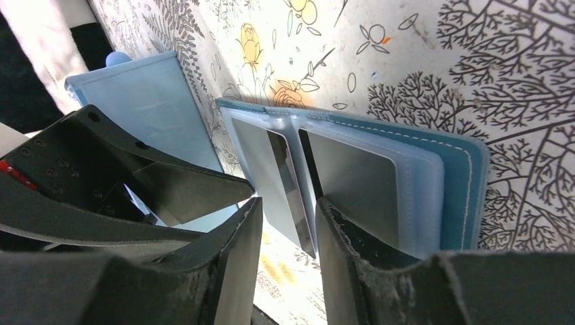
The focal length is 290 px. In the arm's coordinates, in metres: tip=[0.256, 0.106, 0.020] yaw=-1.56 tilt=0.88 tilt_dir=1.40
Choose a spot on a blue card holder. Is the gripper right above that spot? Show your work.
Blue card holder: at (462, 150)
Spot straight below the gripper: (304, 191)
Offset right in the picture ~ 0.059 m
Offset up in the picture ~ 0.062 m
Picture right, in the arm's axes = (cos(yaw), sin(yaw)) = (cos(-1.56), sin(-1.56)) = (0.011, -1.000)
Picture up, in the arm's axes = (-sin(yaw), cos(yaw)) = (1.000, 0.011)
Move = offset right * picture right + offset up * picture up = 0.059 * (0.011, -1.000) + 0.062 * (1.000, 0.011) = (0.063, -0.058) m
New position = tip + move = (0.256, 0.106) + (0.063, -0.058) = (0.319, 0.048) m
Length of the move = sqrt(0.063**2 + (-0.058)**2) = 0.086 m
Lined up (within 0.02 m)? 0.086 >= 0.02, so no
